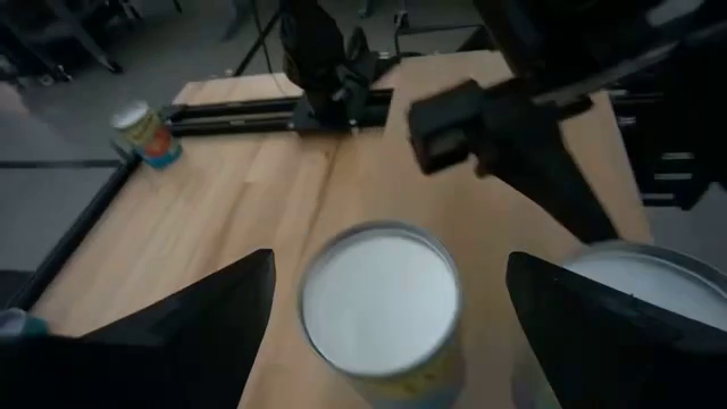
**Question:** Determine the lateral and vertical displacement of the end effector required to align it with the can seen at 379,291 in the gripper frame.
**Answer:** 0.005 meters left, 0.028 meters down

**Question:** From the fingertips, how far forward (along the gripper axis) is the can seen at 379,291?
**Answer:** 0.034 meters

